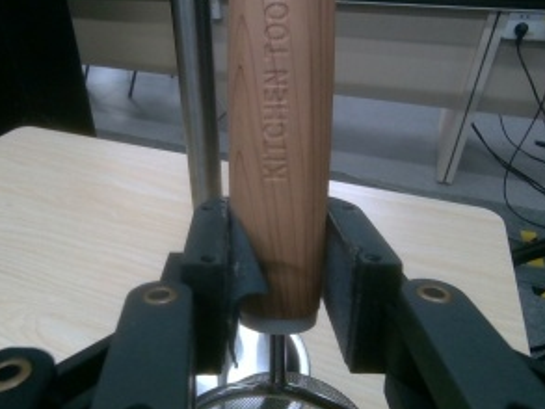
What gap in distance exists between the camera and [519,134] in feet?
6.783

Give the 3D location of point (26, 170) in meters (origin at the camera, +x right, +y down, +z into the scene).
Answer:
(-0.359, -0.050, 0.559)

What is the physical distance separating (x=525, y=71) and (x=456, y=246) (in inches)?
47.70

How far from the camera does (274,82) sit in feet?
0.280

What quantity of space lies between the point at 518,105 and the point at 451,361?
65.56 inches

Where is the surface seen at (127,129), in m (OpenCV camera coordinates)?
(-0.718, -0.373, 1.941)

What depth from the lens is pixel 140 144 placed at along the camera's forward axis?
181.3cm

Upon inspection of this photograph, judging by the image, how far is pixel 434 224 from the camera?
1.624 feet

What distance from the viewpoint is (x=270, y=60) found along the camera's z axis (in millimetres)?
84

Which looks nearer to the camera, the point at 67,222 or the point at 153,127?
the point at 67,222

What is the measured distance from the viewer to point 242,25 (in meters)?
0.085

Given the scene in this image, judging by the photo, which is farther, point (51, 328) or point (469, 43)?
point (469, 43)

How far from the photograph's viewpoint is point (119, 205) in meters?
0.501

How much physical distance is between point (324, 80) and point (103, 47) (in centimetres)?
180.3

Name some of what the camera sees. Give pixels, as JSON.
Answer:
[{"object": "small mesh strainer", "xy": [281, 147]}]

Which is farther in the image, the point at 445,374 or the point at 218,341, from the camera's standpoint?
the point at 218,341

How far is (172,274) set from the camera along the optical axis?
8.1 cm

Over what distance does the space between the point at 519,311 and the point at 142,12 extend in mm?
1545
